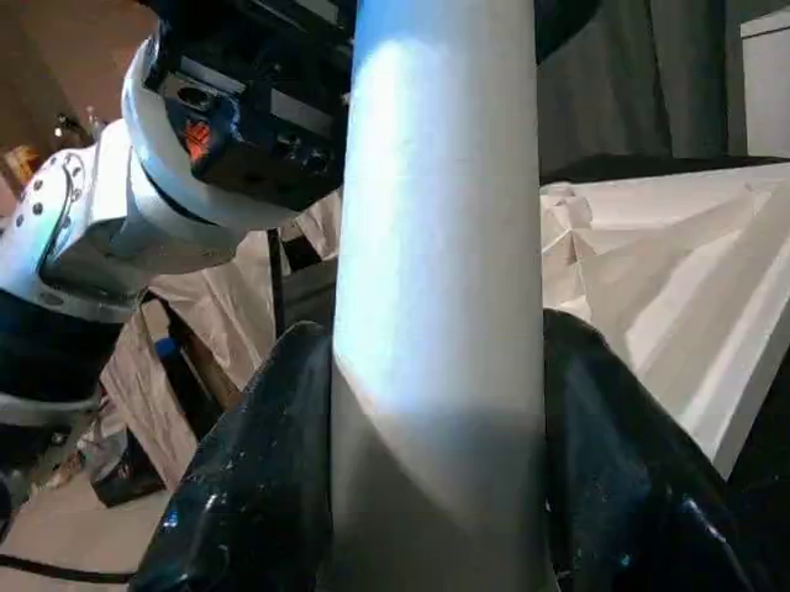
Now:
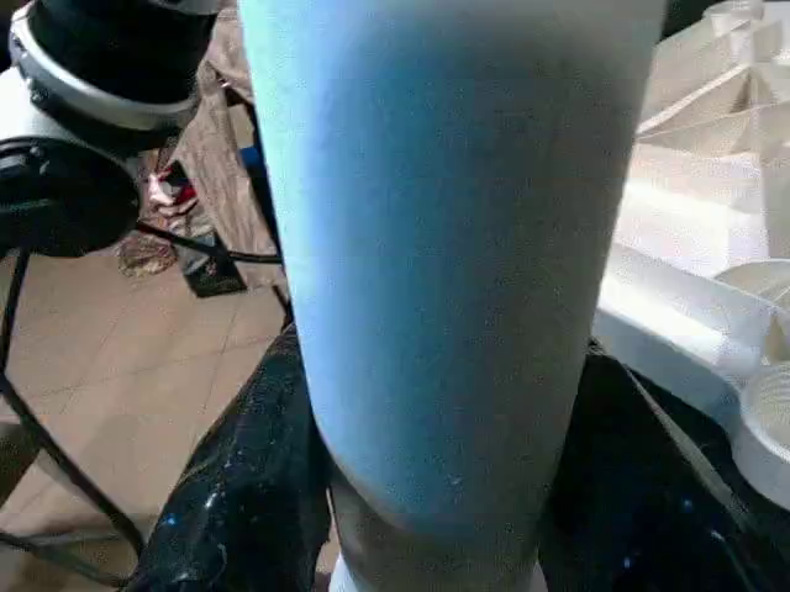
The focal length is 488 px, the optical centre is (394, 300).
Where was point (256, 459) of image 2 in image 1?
on the gripper
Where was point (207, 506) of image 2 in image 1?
on the gripper
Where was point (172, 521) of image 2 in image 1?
on the gripper
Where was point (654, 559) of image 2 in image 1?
on the gripper
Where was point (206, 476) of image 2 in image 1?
on the gripper
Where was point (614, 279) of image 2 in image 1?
hidden
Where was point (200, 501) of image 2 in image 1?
on the gripper
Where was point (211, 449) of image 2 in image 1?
on the gripper
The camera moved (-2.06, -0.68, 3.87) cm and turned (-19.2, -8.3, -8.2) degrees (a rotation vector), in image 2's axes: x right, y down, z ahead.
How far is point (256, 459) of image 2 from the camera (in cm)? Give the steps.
In image 1: it moves with the camera, so can't triangulate
Estimated depth ≈ 6.4 cm
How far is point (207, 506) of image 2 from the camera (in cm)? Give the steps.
In image 1: it moves with the camera, so can't triangulate
Estimated depth ≈ 5.9 cm
